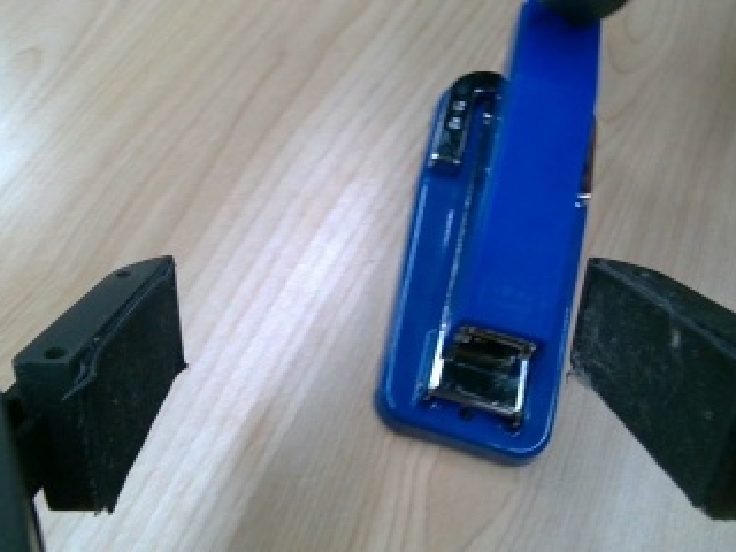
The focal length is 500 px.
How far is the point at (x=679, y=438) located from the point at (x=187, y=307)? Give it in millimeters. Roughly 130mm.
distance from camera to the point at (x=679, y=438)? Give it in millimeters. Roughly 78mm.
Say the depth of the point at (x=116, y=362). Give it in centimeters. Roughly 7.2cm.
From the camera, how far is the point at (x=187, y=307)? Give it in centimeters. Roughly 15.5cm.
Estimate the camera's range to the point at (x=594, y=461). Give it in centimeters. Roughly 14.7cm.
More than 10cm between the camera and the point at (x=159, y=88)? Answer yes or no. Yes.
